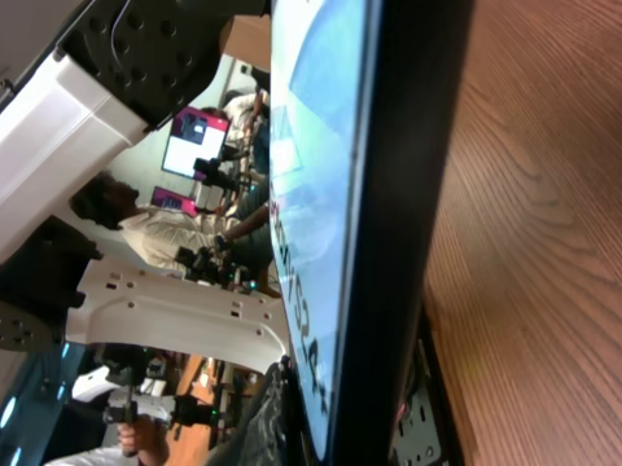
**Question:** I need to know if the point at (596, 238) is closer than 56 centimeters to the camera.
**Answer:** yep

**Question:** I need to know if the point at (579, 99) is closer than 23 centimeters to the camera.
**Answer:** nope

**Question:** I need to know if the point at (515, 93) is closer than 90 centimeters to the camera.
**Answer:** yep

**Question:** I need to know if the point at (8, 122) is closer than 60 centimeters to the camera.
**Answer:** yep

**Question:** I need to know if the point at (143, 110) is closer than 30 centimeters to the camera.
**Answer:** yep

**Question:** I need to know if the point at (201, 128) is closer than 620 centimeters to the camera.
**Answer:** yep

